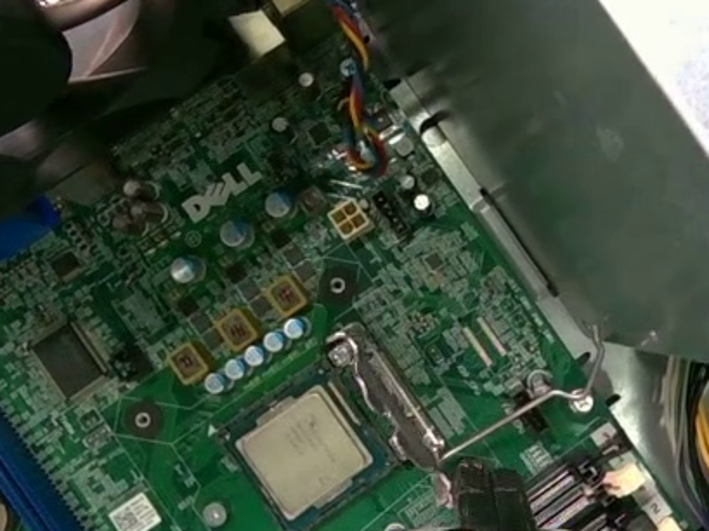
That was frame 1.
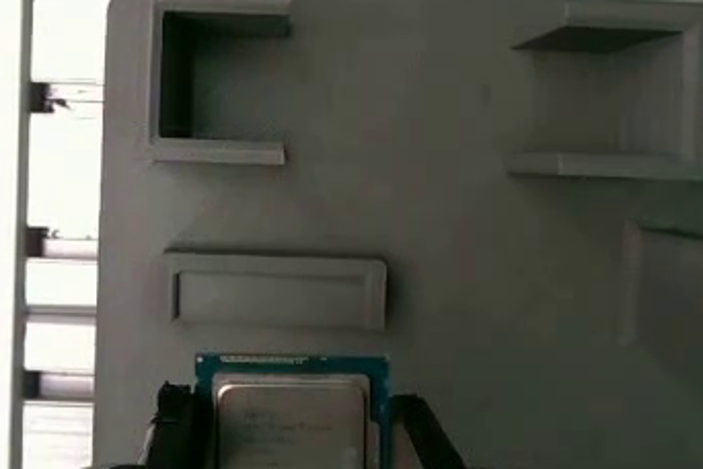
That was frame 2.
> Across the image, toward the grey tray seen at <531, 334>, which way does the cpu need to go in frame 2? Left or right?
right
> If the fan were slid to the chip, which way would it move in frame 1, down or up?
down
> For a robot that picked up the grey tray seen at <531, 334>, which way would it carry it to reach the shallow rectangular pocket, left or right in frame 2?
left
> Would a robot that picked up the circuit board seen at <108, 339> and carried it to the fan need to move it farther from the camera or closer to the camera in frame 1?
closer
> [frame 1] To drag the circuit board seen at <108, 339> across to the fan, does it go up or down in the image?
up
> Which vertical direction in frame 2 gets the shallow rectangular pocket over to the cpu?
down
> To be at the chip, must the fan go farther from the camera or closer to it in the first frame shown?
farther
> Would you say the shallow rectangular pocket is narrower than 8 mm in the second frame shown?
no
